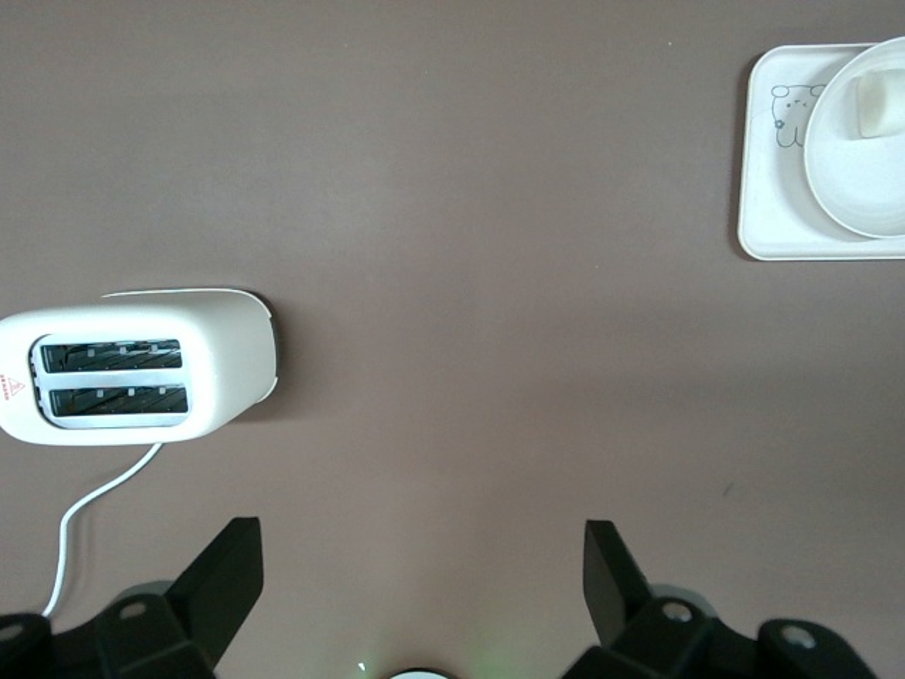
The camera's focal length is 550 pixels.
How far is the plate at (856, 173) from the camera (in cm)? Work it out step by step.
Physical size ~ 17.7 cm
Opposite edges: (854, 58), (854, 232)
Apparent size = 232 - 58 = 174 px
Distance from the camera = focal length * physical size / apparent size = 550 * 17.7 / 174 = 55.9 cm
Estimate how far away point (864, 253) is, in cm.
60.8
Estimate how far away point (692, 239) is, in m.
0.610
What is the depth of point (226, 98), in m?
0.592
